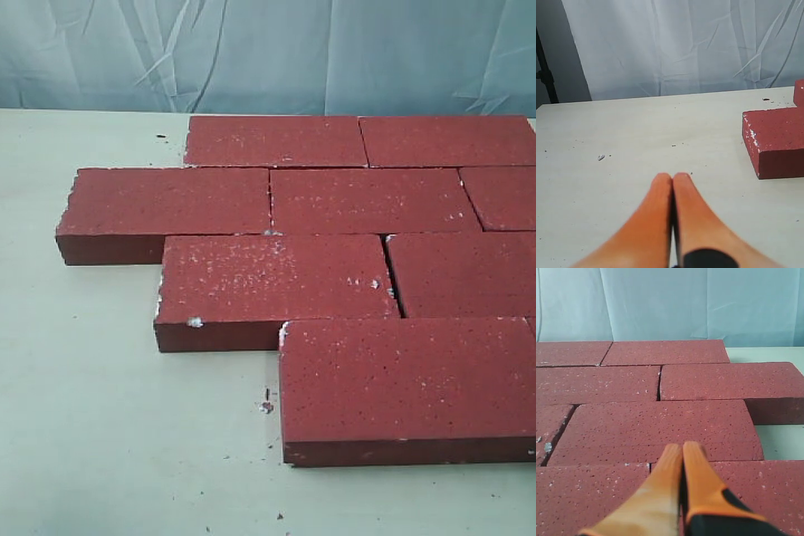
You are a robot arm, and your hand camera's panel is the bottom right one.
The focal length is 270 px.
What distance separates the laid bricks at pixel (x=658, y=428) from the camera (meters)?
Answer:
approx. 0.353 meters
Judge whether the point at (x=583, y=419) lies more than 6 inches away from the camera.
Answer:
yep
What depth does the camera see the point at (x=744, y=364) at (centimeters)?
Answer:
approx. 48.6 centimeters
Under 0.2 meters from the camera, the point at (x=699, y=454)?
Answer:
yep
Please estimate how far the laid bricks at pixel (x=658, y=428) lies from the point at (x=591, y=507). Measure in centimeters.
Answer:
approx. 12.3 centimeters
